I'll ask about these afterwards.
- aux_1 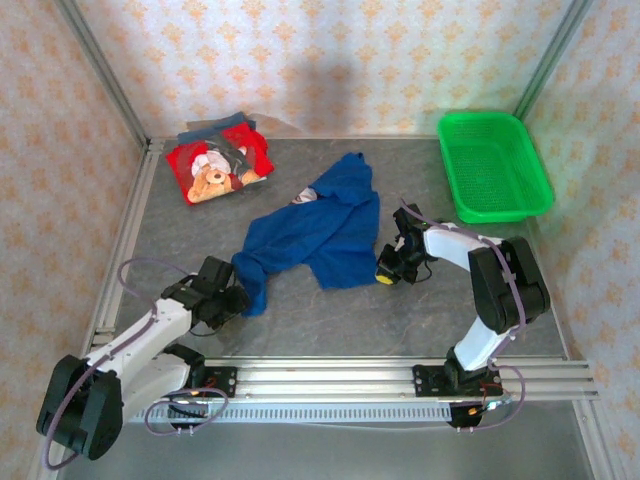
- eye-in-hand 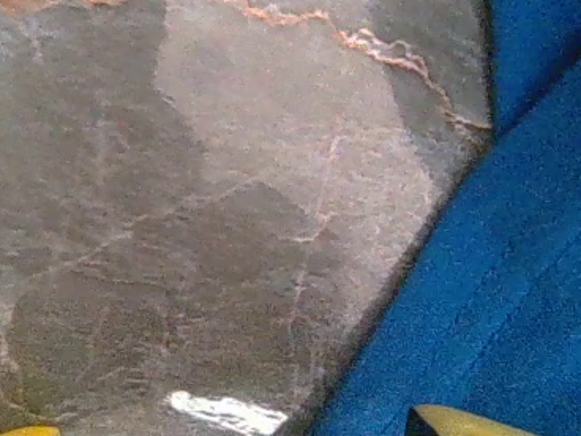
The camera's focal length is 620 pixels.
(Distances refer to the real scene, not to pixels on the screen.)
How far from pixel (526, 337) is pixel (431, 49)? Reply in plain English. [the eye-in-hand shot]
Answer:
The estimated distance from pixel (526, 337) to pixel (431, 49) is 0.050 m.
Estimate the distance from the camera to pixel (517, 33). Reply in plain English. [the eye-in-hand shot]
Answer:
The depth of pixel (517, 33) is 0.096 m.
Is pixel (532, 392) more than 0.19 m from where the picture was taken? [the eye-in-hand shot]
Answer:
no
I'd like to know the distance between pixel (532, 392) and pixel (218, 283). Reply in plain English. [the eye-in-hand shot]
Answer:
In the real scene, pixel (532, 392) and pixel (218, 283) are separated by 0.059 m, point to point.
